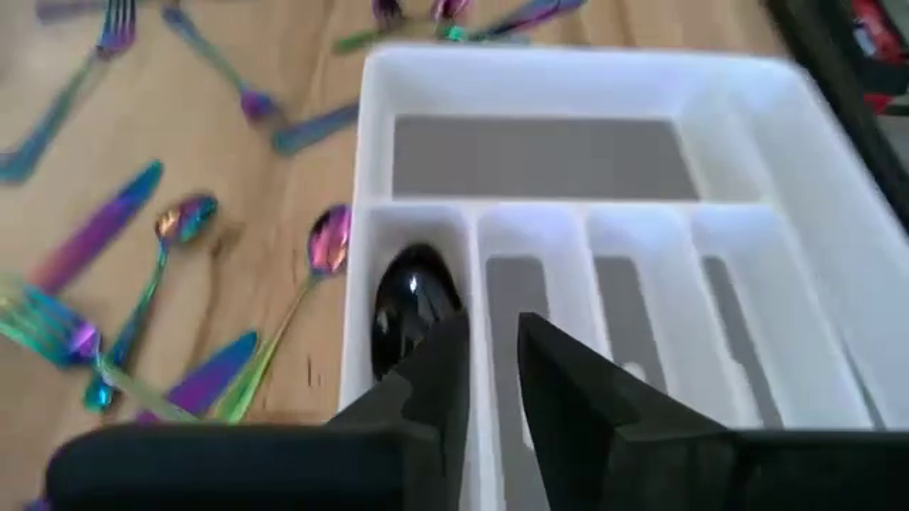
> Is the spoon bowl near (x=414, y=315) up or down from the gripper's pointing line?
Down.
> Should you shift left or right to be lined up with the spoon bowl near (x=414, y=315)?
Left.
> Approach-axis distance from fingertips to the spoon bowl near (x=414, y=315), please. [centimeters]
Approximately 11.5 cm.
